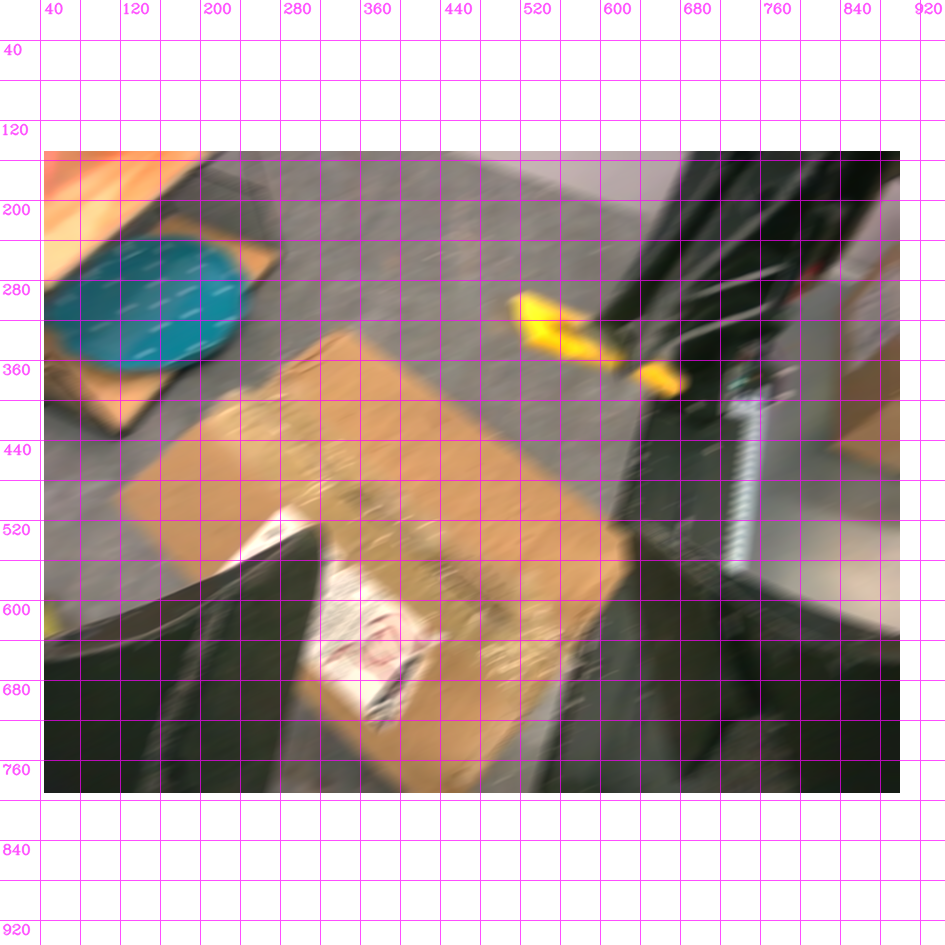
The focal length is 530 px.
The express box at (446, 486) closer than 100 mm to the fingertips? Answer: No
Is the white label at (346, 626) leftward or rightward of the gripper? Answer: Left
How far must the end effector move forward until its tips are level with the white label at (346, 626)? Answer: 34 mm
